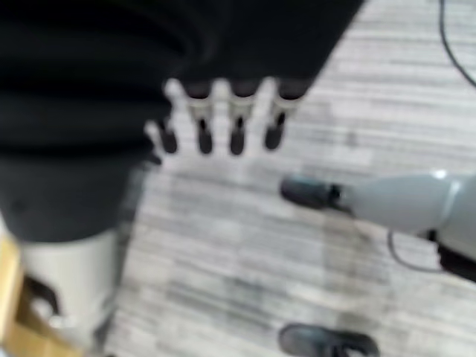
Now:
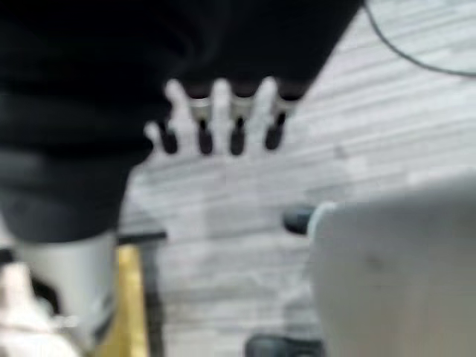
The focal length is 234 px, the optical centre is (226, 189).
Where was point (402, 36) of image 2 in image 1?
[464, 44]
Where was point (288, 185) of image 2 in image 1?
[288, 155]
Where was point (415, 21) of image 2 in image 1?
out of view
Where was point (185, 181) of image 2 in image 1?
hidden
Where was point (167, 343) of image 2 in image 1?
[129, 255]
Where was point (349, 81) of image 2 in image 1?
[392, 72]
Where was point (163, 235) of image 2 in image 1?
[157, 160]
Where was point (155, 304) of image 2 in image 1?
[129, 219]
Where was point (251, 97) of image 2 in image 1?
on the gripper
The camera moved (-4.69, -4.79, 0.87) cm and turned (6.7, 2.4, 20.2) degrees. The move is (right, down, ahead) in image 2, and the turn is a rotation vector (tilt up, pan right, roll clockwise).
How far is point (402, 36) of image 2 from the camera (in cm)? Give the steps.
Match in image 1: (464, 44)
Lens distortion: too large to triangulate
Depth by eye ≈ 52.8 cm
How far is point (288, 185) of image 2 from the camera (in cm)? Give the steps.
Match in image 1: (288, 155)
Lens distortion: small
With the camera's turn undone = (288, 155) rotated by (-6.7, -2.4, -20.2) degrees = (267, 165)
Parallax in x = 267 - 288 = -21 px
Pixels from centre = 267 - 226 = 41 px
Depth = (focal length × move right - pixels from centre × move ahead) / parallax = (234 × (-4.69) - 41 × 0.87) / (-21) = (-1097.46 - 35.67) / (-21) = -1133.13 / (-21) = 54.0 cm
